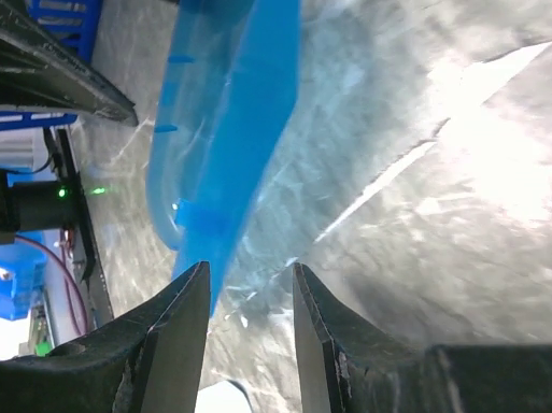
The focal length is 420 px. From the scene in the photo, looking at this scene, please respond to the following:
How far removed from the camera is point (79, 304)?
525 millimetres

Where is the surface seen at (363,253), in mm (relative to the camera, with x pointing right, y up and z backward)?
(31, -17, -154)

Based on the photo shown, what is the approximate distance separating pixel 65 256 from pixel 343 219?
563 mm

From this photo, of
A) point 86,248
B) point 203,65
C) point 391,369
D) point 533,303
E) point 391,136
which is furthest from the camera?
point 86,248

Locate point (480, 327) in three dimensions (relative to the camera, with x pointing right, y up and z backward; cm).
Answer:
(5.8, -3.4, -12.0)

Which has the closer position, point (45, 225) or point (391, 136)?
point (391, 136)

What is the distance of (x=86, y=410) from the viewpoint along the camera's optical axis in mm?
51

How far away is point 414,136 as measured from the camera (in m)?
0.134

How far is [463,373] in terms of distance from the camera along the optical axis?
0.032 meters

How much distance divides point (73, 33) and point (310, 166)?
1.100 feet

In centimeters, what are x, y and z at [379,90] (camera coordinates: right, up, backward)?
(3.4, 3.8, -14.3)

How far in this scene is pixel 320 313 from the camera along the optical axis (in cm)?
9.5

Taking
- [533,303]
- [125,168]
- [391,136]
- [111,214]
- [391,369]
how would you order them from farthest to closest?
[111,214]
[125,168]
[391,136]
[533,303]
[391,369]

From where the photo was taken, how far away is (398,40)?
136 mm

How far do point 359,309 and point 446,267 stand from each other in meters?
0.041

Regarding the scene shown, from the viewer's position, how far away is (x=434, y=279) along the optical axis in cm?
13.1

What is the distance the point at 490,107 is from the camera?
0.114 meters

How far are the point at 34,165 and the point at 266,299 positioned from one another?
74.1cm

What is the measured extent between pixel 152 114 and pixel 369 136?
20.4cm

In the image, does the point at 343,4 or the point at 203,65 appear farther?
the point at 203,65

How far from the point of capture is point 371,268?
151 mm
